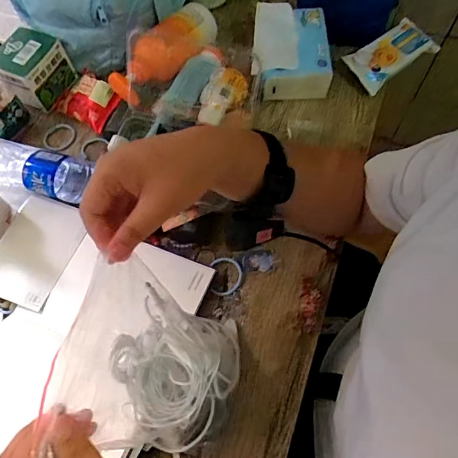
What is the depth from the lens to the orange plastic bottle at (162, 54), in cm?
58.8
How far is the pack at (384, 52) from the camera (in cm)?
61.8
